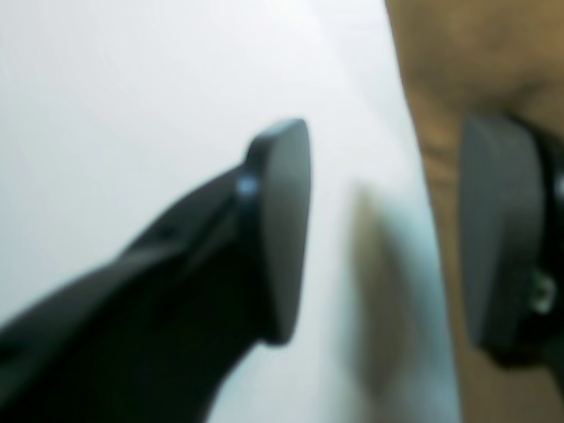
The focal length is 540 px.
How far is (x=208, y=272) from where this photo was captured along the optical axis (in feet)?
0.280

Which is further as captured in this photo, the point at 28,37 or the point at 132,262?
the point at 28,37

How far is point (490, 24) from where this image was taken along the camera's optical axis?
0.396 ft

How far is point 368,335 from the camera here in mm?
136

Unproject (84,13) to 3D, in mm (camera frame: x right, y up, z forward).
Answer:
(-53, 54, 159)

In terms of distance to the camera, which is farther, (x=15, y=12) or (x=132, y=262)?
(x=15, y=12)

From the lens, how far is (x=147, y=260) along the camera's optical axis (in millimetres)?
80

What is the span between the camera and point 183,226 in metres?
0.089

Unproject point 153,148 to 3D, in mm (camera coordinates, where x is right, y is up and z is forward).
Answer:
(-32, 17, 152)

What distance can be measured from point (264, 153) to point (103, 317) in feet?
0.118

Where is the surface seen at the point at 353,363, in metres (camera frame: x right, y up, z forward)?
(0.019, -0.039, 0.138)

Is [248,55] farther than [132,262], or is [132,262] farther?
[248,55]

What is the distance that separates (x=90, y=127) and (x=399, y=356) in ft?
0.338

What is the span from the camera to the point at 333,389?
141 mm

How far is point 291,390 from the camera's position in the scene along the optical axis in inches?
5.74

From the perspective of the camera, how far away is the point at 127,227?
0.513ft

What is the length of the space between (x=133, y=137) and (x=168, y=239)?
0.244ft

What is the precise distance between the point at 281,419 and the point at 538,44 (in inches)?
4.56

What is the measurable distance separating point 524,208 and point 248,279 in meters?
0.047

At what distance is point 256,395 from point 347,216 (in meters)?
0.055

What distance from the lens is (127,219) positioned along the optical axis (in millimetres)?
156
